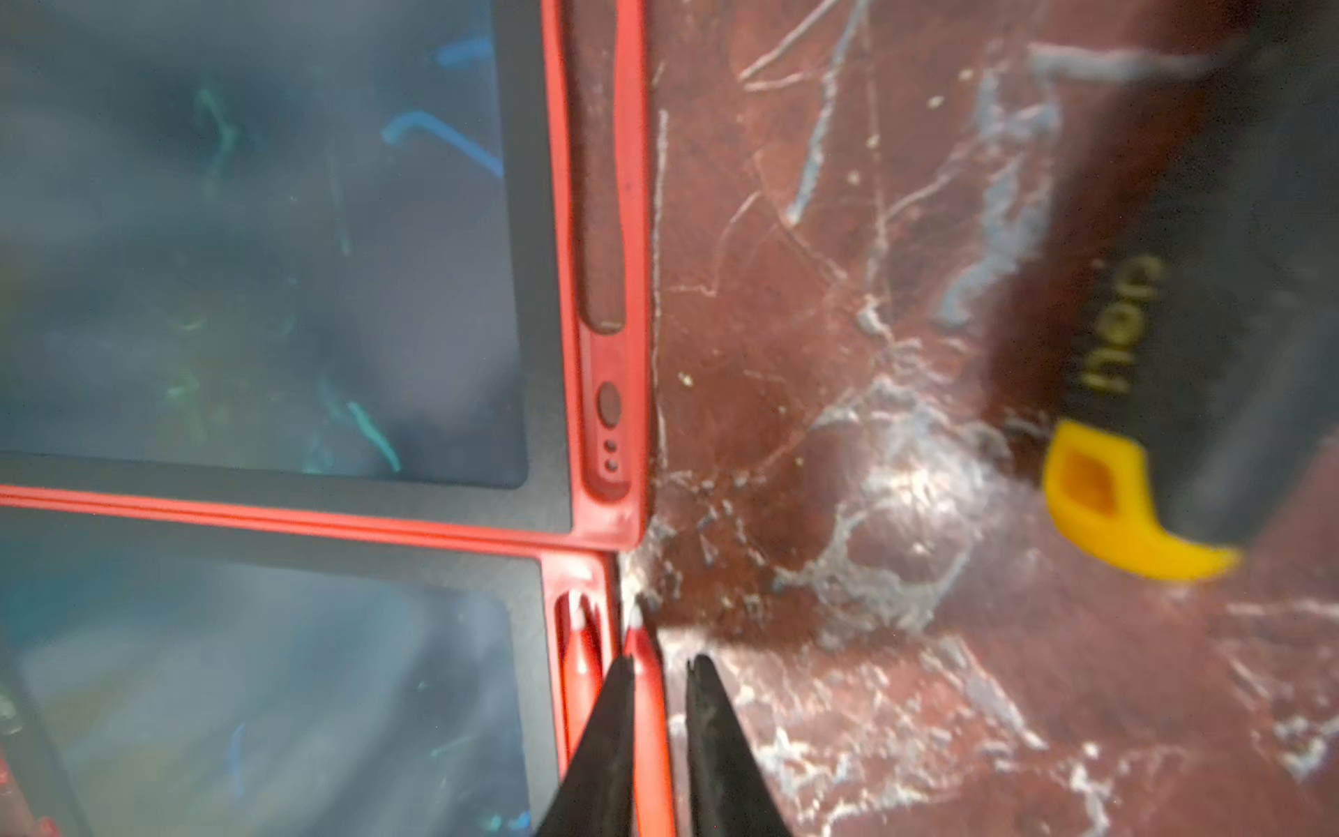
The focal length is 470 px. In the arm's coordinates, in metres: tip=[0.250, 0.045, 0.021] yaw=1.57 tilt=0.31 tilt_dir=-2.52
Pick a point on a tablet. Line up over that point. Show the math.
Tablet: at (295, 335)
Spot straight below the gripper: (670, 639)
Gap right in the picture ≈ -0.081 m
Gap up in the picture ≈ 0.063 m
Picture right, in the arm's axes = (cos(yaw), sin(yaw)) = (cos(1.57), sin(1.57)) = (0.001, 1.000)
Picture up, in the arm's axes = (-sin(yaw), cos(yaw)) = (-1.000, 0.001)
Move = gap right × picture right + gap up × picture up = -0.081 × (0.001, 1.000) + 0.063 × (-1.000, 0.001) = (-0.063, -0.081) m
New position = tip + move = (0.250, 0.045) + (-0.063, -0.081) = (0.187, -0.036) m
Length of the move = √((-0.063)² + (-0.081)²) = 0.103 m
Lined up before the move (within 0.02 m)? 0.103 ≥ 0.02, so no
